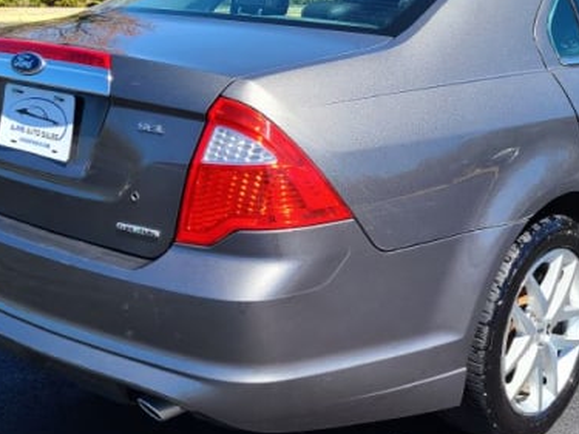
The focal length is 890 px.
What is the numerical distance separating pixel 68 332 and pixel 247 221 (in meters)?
0.62

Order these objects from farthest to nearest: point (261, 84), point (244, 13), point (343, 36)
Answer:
point (244, 13) → point (343, 36) → point (261, 84)

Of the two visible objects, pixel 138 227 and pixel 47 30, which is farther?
pixel 47 30

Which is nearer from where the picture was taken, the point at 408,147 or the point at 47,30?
the point at 408,147

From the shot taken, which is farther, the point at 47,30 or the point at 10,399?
the point at 10,399

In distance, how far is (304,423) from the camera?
7.36ft

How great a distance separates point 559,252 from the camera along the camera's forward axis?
2692 mm

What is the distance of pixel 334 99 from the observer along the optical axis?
2140 mm

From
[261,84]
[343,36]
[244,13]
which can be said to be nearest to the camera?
[261,84]

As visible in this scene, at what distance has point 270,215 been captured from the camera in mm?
2043

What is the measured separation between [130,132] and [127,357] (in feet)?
1.81

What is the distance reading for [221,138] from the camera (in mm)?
2067

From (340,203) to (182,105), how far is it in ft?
1.42

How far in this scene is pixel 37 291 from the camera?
241 centimetres

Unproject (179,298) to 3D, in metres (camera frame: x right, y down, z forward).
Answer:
(-0.25, 0.19, 2.10)

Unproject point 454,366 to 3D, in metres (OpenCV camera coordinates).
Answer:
(0.45, 0.41, 2.40)

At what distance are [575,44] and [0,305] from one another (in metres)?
1.93

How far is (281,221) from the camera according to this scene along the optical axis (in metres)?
2.04

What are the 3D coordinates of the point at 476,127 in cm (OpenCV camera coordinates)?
(50, -24, 236)

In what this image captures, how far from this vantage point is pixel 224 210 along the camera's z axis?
2071mm

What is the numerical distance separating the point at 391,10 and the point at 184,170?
88cm

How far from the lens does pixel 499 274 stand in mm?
2455

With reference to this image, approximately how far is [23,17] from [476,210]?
2339 cm
